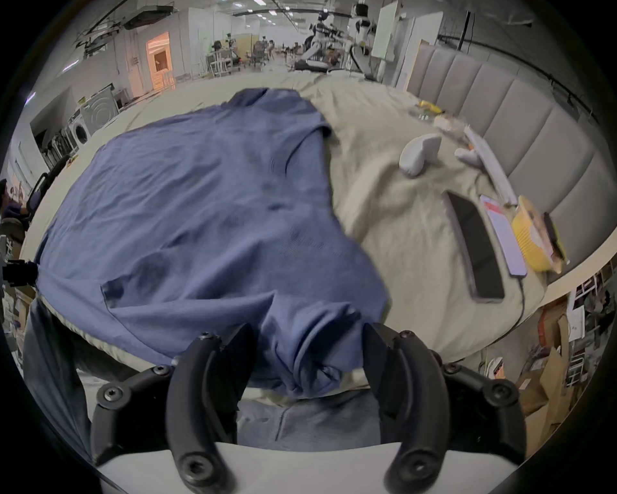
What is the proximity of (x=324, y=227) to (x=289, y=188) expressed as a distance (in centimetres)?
6.2

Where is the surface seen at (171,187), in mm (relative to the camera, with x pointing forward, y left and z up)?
(174, 167, 73)

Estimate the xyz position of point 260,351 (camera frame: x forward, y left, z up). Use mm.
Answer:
(105, 31, -68)

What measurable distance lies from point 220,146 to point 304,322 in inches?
10.12

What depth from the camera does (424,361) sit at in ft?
0.18

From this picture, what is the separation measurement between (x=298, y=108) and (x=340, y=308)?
357 mm

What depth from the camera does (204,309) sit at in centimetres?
10.8

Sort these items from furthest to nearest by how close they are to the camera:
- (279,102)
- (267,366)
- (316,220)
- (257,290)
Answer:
(279,102)
(316,220)
(257,290)
(267,366)

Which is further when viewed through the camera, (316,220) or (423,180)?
(423,180)

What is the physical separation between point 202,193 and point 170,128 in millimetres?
276

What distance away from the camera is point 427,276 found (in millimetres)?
148

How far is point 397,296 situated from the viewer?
13.7 centimetres

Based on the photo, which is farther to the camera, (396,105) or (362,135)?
(396,105)

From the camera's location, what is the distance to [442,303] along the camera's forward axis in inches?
5.36

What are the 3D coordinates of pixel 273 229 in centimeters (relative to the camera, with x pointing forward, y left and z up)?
(14.1, 2.8, 1.4)

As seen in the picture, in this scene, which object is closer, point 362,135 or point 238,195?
point 238,195

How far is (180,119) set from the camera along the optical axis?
0.28m

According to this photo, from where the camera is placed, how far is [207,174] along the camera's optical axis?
0.19 m

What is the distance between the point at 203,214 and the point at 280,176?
8.9 cm

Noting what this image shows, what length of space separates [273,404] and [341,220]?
16.3cm

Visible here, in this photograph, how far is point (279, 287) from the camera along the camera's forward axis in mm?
129

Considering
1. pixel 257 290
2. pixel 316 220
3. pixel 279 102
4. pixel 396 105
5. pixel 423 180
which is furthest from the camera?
pixel 396 105

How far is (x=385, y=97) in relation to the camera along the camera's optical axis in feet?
1.50
